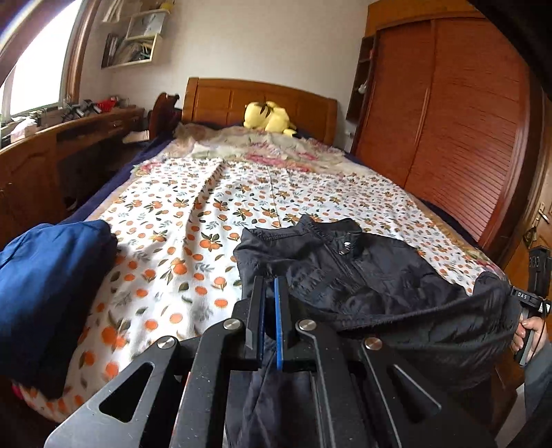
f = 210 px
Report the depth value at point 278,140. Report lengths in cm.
144.2 cm
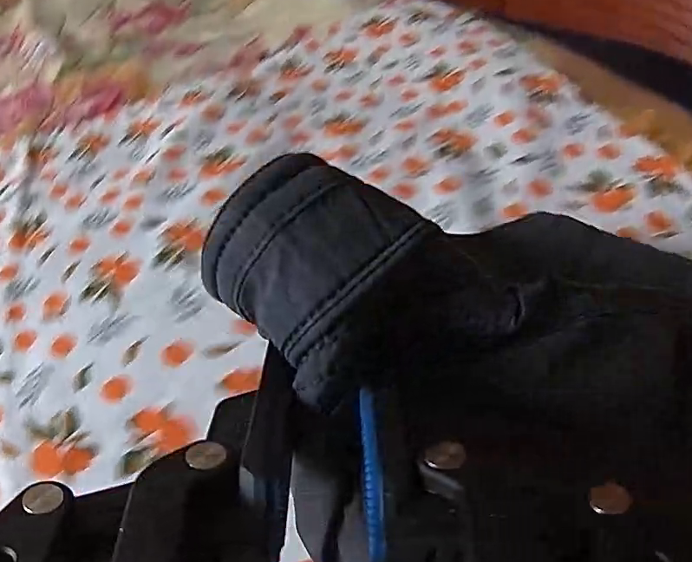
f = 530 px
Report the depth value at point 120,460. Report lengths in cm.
28.0 cm
